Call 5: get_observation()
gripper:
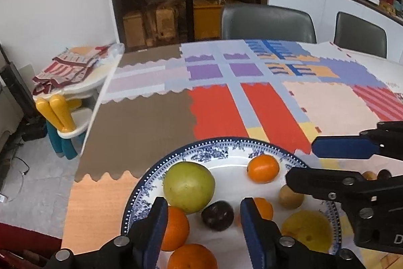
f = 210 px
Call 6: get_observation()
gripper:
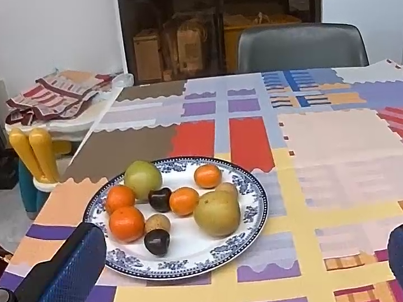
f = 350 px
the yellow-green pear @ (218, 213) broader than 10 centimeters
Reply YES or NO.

NO

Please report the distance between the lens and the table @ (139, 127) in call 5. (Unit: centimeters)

29.2 centimeters

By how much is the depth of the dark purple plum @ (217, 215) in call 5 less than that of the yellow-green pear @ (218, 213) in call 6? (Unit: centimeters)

16.1 centimeters

